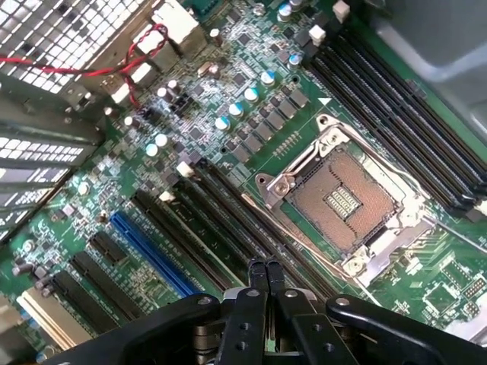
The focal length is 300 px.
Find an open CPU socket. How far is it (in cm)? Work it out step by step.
Location: (346, 194)
Endpoints: (296, 158), (403, 247)
Span in the image = √((403 - 296)² + (247 - 158)²) = 139 px
Actual span ≈ 8.6 cm
Depth = focal length × actual span / span in the image = 300 × 8.6 / 139 = 18.6 cm
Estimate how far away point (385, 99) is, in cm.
19.1
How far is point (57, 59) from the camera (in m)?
0.15
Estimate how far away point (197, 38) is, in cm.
18.3
